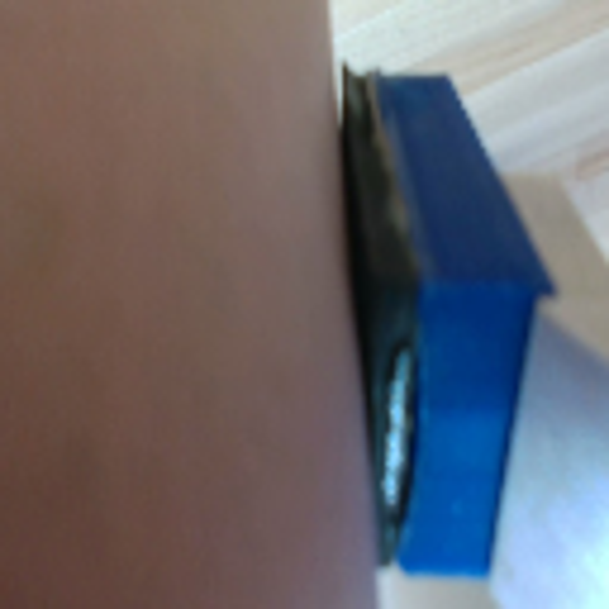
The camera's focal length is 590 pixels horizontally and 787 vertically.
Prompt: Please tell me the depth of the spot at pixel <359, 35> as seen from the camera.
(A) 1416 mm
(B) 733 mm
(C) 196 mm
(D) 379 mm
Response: (D)

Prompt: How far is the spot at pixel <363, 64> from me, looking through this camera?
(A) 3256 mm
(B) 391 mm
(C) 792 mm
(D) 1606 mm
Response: (B)

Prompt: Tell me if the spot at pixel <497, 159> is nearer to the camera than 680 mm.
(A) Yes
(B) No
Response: (A)

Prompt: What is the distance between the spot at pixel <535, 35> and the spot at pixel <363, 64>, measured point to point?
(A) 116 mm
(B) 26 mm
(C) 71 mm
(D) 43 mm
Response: (A)

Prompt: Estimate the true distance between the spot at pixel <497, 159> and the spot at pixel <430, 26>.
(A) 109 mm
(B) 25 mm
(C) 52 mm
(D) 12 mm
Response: (A)

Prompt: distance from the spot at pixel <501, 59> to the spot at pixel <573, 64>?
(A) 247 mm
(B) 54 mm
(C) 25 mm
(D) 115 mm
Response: (B)

